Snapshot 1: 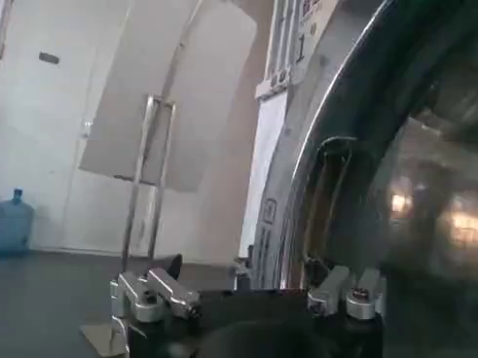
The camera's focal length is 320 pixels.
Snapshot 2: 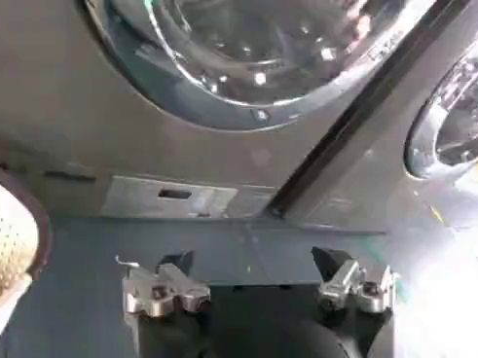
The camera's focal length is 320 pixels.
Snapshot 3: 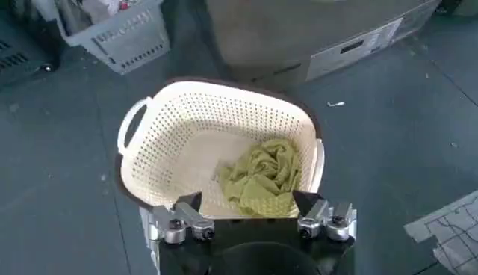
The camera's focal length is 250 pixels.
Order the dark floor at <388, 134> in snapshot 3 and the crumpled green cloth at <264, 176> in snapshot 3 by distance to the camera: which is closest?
the crumpled green cloth
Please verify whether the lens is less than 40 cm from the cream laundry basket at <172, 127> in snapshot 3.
no
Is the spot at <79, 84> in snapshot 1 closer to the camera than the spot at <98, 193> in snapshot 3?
no
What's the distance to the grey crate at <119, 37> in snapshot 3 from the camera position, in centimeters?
68 cm
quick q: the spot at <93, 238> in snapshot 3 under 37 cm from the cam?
no
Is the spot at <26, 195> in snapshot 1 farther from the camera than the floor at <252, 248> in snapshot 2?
yes
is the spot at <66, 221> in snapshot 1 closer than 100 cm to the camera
no
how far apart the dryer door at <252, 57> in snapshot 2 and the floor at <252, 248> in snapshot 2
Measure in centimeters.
48 cm
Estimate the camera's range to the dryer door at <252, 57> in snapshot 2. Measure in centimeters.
54 cm
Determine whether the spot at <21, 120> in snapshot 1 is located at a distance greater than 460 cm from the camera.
no
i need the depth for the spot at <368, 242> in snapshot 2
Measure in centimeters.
118 cm
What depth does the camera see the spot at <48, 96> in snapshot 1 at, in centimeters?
240 cm
